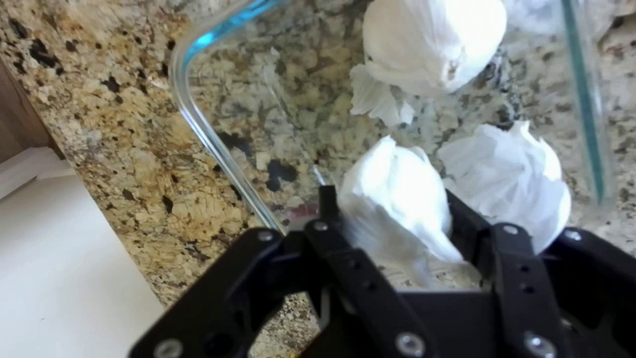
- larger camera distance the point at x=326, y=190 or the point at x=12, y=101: point at x=12, y=101
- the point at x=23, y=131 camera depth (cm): 155.6
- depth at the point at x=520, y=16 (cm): 18.0
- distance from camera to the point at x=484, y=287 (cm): 10.5
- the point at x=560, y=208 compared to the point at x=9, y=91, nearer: point at x=560, y=208
